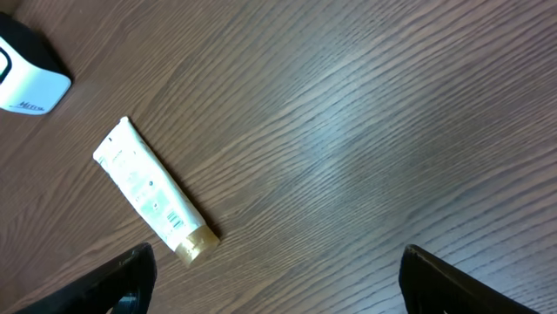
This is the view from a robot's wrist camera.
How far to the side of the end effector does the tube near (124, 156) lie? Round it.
0.20 m to the left or so.
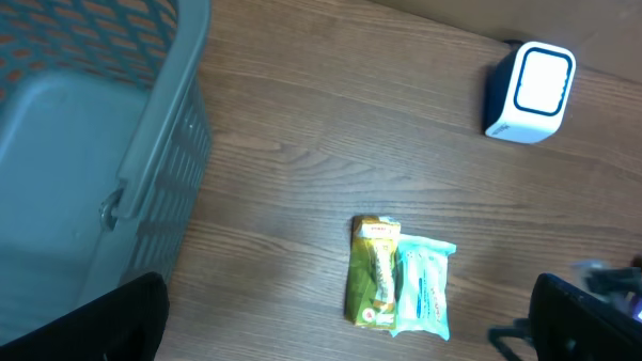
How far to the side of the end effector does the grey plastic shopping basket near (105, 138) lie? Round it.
0.29 m to the left or so.
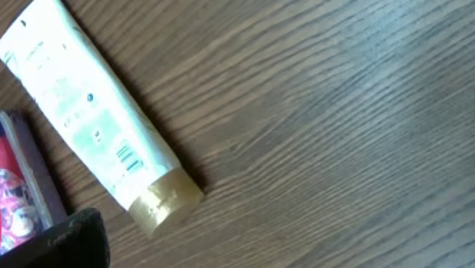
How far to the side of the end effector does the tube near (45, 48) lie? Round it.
0.21 m to the left or so.
